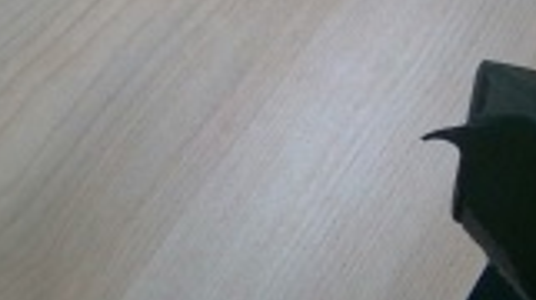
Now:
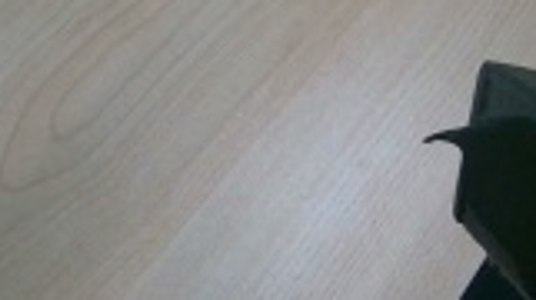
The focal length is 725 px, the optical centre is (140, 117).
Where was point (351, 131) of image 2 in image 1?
[316, 162]
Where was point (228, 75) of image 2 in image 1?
[171, 110]
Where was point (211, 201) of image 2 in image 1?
[157, 260]
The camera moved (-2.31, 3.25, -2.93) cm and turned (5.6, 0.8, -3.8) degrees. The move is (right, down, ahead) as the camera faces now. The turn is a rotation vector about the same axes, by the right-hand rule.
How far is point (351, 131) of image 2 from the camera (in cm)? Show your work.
Match in image 1: (316, 162)
Lens distortion: small
Corrected for the turn = (316, 162) rotated by (-5.6, -0.8, 3.8) degrees = (302, 245)
Shift in y = 245 - 131 = 114 px
Pixels from centre = 245 - 117 = 128 px
Depth = (focal length * move down - pixels from centre * move ahead) / shift = (725 * 3.25 - 128 * (-2.93)) / 114 = (2356.25 - (-375.04)) / 114 = 2731.29 / 114 = 24.0 cm
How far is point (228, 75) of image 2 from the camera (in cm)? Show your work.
Match in image 1: (171, 110)
Lens distortion: small
Corrected for the turn = (171, 110) rotated by (-5.6, -0.8, 3.8) degrees = (159, 183)
Shift in y = 183 - 75 = 108 px
Pixels from centre = 183 - 117 = 66 px
Depth = (focal length * move down - pixels from centre * move ahead) / shift = (725 * 3.25 - 66 * (-2.93)) / 108 = (2356.25 - (-193.38)) / 108 = 2549.63 / 108 = 23.6 cm
